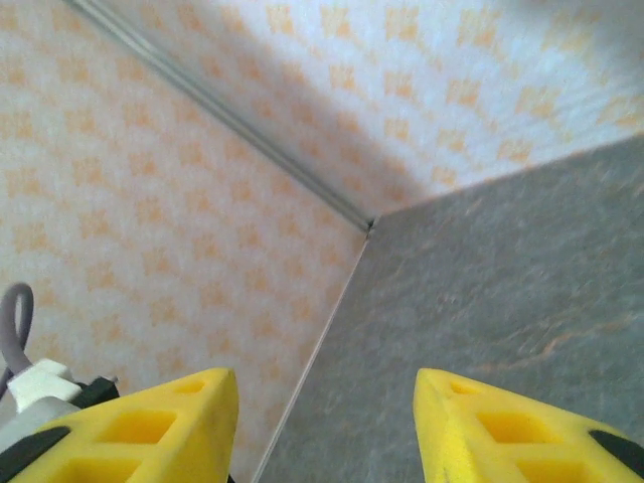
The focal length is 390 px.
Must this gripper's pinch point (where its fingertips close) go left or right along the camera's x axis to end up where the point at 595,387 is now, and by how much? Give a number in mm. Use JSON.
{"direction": "right", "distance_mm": 241}

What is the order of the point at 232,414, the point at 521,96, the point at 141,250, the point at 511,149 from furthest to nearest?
the point at 141,250, the point at 511,149, the point at 521,96, the point at 232,414

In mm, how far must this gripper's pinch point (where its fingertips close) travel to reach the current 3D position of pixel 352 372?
581

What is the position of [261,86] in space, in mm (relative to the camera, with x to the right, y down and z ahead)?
(-121, -282, 728)

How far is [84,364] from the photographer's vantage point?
0.66 metres

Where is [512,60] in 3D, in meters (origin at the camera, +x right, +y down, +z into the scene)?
(0.225, -0.214, 0.471)

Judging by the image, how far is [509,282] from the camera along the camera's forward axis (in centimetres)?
49.4

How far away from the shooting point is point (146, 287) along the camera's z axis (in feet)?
2.36

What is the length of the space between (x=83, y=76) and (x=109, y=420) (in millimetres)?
831

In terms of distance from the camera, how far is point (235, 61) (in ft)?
2.30

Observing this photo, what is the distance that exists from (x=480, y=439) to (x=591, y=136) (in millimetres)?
570

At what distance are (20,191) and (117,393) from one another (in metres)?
0.66

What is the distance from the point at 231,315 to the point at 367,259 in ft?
0.99

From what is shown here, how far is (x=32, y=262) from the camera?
0.64m

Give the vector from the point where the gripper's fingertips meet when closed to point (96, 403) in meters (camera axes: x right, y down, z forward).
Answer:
(-0.086, 0.026, 0.052)

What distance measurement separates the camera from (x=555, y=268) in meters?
0.45

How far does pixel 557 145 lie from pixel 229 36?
1.763 ft

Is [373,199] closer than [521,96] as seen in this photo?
No

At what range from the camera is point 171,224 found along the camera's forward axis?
75.7cm

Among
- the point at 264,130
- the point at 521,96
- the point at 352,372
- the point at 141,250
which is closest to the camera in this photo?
the point at 521,96

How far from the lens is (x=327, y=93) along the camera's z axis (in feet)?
2.18

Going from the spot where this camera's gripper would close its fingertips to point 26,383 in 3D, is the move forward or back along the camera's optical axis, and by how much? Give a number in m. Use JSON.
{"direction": "forward", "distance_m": 0.060}

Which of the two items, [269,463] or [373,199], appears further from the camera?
[373,199]

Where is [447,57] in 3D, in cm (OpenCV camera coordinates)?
(15.8, -23.4, 50.8)

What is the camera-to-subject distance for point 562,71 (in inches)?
17.91

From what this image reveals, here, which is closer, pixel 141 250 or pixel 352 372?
pixel 352 372

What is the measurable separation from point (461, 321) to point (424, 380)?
0.47 meters
